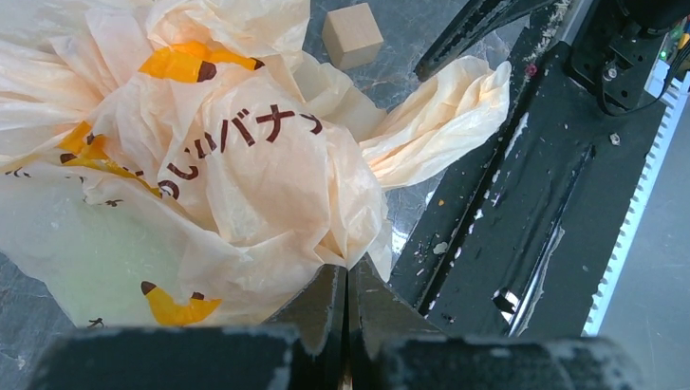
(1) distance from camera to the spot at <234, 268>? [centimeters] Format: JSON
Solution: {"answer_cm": 11.6}
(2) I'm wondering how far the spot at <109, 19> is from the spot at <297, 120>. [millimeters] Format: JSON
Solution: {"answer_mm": 66}
